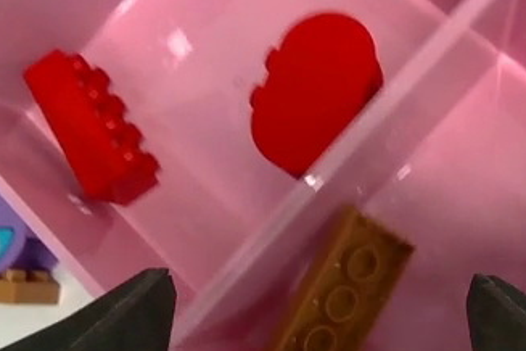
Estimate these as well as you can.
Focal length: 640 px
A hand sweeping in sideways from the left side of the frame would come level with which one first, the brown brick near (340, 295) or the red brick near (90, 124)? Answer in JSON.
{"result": "the red brick"}
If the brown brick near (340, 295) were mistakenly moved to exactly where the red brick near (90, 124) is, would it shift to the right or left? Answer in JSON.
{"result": "left"}
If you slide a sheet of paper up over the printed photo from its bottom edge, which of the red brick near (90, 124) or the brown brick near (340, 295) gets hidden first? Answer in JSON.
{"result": "the brown brick"}
